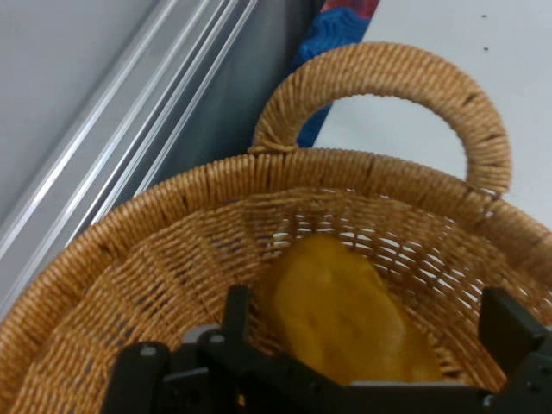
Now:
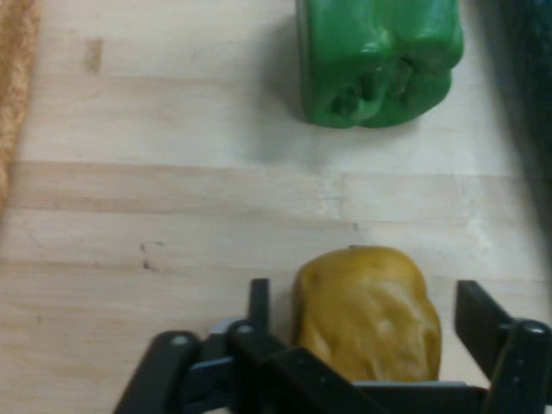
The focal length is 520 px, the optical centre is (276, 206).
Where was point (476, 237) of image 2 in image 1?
out of view
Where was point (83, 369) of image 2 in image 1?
out of view
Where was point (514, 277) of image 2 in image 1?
out of view
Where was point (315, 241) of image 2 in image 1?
out of view
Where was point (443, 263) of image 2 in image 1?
out of view
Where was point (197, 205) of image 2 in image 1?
out of view
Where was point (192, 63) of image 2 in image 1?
out of view
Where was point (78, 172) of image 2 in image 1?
out of view
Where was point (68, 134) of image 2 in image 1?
out of view
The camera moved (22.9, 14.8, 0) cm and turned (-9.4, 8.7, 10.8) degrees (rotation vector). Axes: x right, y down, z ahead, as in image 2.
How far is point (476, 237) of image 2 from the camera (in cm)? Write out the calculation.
In image 1: out of view, so can't triangulate
Depth: about 23.5 cm
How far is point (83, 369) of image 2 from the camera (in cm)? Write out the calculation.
In image 1: out of view, so can't triangulate
Depth: about 22.0 cm
